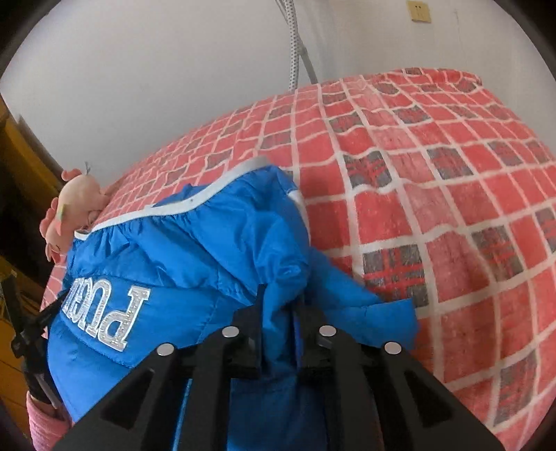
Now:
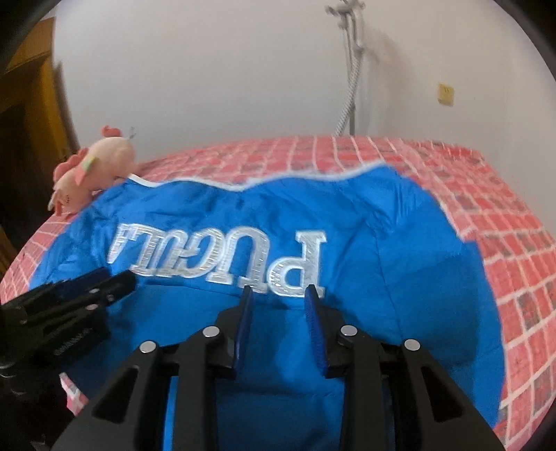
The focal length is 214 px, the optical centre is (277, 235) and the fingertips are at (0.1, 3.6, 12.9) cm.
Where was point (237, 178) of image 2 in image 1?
[158, 196]
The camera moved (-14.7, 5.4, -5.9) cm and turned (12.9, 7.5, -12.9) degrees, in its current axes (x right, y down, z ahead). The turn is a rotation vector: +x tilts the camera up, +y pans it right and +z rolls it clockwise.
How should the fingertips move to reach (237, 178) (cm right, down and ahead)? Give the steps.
In image 1: (158, 196)
Lens distortion: too large to triangulate
Depth by eye ≈ 34.7 cm
Right of the camera ≈ -6.9 cm
Down from the camera ≈ -9.6 cm
Offset = (right, down, depth) - fingertips = (-6.9, -9.6, 34.7) - (0.1, 3.6, 12.9) = (-7.0, -13.2, 21.8) cm
Between the fingers? no
